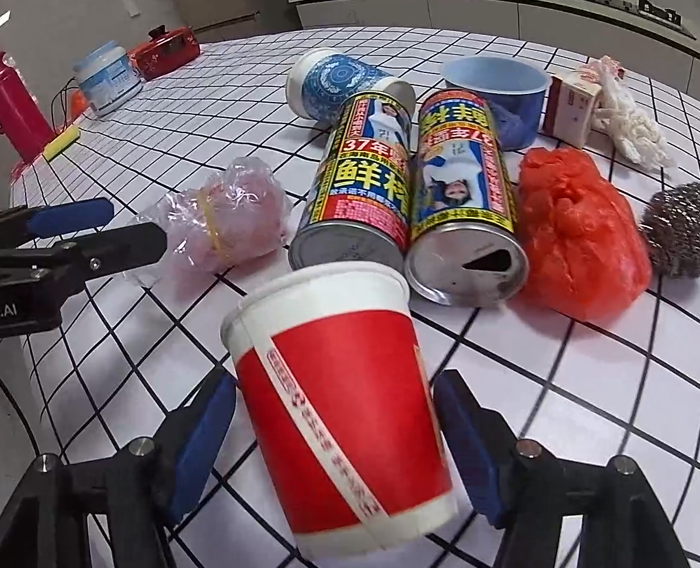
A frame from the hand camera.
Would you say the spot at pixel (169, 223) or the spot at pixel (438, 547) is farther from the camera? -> The spot at pixel (169, 223)
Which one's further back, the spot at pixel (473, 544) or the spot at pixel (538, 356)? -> The spot at pixel (538, 356)
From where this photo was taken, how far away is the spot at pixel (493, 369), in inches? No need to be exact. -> Around 6 inches
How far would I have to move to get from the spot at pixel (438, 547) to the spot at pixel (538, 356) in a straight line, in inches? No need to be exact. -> Around 4 inches
